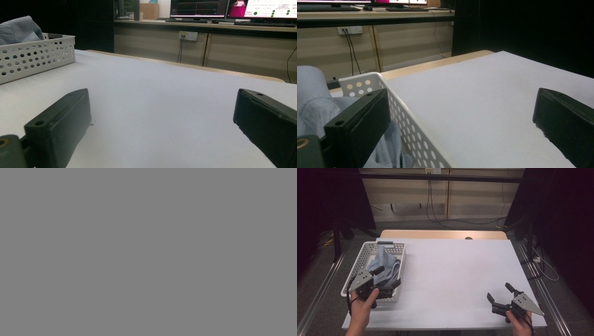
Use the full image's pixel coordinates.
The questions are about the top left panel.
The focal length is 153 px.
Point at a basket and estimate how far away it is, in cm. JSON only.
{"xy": [35, 55], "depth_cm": 38.6}
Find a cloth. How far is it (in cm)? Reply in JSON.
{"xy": [17, 31], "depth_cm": 40.3}
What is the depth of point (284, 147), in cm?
6.3
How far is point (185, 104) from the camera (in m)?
0.28
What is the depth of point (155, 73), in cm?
41.5
